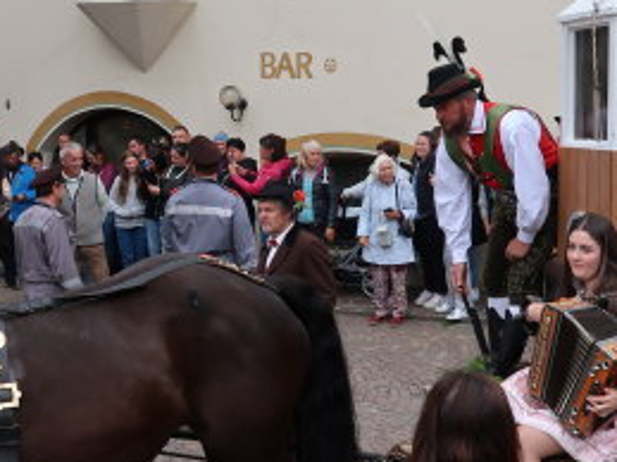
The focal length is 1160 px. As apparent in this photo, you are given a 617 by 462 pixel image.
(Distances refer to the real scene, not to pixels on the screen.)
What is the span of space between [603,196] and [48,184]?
513cm

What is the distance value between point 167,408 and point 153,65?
1102 cm

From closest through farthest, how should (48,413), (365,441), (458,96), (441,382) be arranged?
(441,382)
(48,413)
(458,96)
(365,441)

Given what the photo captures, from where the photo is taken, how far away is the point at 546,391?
4601 millimetres

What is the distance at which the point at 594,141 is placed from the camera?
6.05m

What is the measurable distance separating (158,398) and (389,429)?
361 cm

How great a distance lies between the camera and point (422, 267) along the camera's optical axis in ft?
41.7

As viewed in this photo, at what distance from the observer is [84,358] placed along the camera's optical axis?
443 centimetres

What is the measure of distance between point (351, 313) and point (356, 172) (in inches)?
94.4

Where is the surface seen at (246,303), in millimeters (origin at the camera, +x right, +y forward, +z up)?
(-250, 4783, -299)

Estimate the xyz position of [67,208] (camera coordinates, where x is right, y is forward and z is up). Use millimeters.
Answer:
(-2319, 11442, 216)

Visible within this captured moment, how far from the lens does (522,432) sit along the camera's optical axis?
177 inches

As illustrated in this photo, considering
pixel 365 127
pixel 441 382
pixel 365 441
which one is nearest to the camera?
pixel 441 382

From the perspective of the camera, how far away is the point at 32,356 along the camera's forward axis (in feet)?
14.2

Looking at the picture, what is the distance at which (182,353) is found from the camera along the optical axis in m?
4.65

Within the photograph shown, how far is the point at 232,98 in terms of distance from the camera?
14425 mm

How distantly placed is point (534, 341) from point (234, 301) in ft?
4.05

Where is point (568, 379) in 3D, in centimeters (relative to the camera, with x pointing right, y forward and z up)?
(102, 447, -58)

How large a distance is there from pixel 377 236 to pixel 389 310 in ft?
2.65

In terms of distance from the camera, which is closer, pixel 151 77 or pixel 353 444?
pixel 353 444

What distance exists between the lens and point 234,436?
4741 mm

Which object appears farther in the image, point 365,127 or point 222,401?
point 365,127

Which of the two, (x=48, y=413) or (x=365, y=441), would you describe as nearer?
(x=48, y=413)
